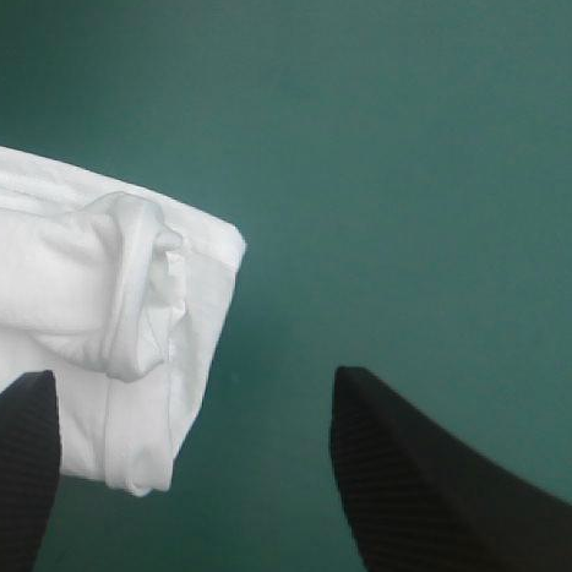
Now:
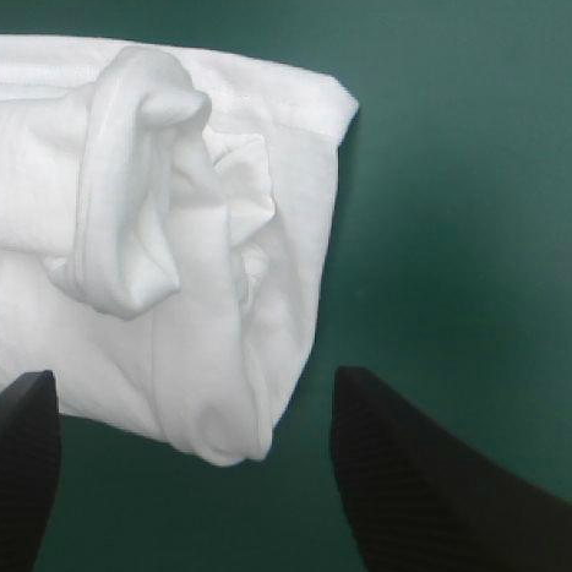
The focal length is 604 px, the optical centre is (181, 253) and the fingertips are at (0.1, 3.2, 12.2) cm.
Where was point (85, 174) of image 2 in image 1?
[120, 283]
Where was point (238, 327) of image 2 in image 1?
[167, 392]
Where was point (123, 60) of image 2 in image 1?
[131, 202]
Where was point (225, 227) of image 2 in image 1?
[168, 322]
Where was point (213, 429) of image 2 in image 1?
[140, 467]
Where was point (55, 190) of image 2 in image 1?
[63, 286]
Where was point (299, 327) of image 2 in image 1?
[191, 396]
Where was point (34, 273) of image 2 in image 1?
[13, 345]
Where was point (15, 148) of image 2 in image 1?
[22, 250]
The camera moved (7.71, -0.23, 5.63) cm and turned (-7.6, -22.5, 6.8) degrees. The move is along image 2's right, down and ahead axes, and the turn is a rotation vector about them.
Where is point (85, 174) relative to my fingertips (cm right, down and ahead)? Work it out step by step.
In image 1: (120, 283)
Lens distortion: small
Corrected for the turn = (120, 283) rotated by (7.6, 22.5, -6.8) degrees = (362, 194)
Disparity in x = 362 - 85 = 277 px
Pixels from centre = 362 - 181 = 181 px
Depth = (focal length * move right - pixels from centre * move ahead) / disparity = (604 * 7.71 - 181 * 5.63) / 277 = (4656.84 - 1019.03) / 277 = 3637.81 / 277 = 13.1 cm
Right of the camera = (x - centre x) * depth / focal length = (85 - 181) * 13.1 / 604 = -2.1 cm
Down from the camera = (y - centre y) * depth / focal length = (174 - 253) * 13.1 / 604 = -1.7 cm
From the fingertips = (right, down, depth) - fingertips = (-2.1, -1.7, 13.1) - (0.1, 3.2, 12.2) = (-2.2, -4.9, 0.9) cm
Would closing now pinch that exact spot? no
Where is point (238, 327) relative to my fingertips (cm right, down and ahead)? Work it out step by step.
In image 1: (167, 392)
Lens distortion: small
Corrected for the turn = (167, 392) rotated by (7.6, 22.5, -6.8) degrees = (425, 302)
Disparity in x = 425 - 238 = 187 px
Pixels from centre = 425 - 181 = 244 px
Depth = (focal length * move right - pixels from centre * move ahead) / disparity = (604 * 7.71 - 244 * 5.63) / 187 = (4656.84 - 1373.72) / 187 = 3283.12 / 187 = 17.6 cm
Right of the camera = (x - centre x) * depth / focal length = (238 - 181) * 17.6 / 604 = 1.7 cm
Down from the camera = (y - centre y) * depth / focal length = (327 - 253) * 17.6 / 604 = 2.2 cm
From the fingertips = (right, down, depth) - fingertips = (1.7, 2.2, 17.6) - (0.1, 3.2, 12.2) = (1.6, -1.0, 5.4) cm
Would closing now pinch that exact spot? no
